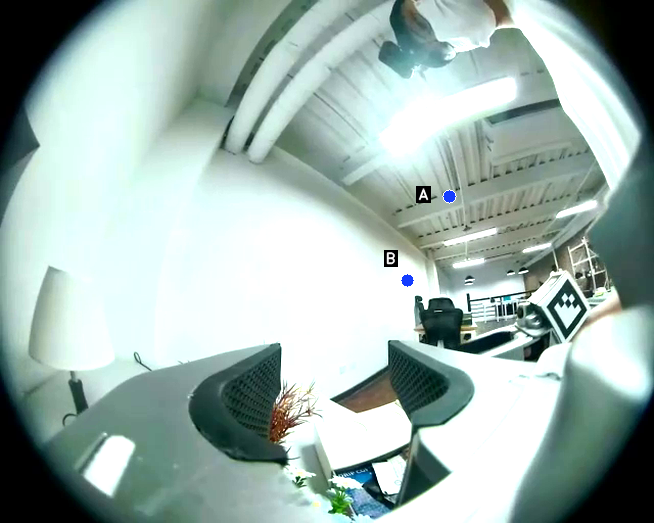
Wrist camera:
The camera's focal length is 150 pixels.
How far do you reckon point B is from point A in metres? 1.72 metres
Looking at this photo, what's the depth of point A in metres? 2.07 metres
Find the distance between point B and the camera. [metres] 2.87 metres
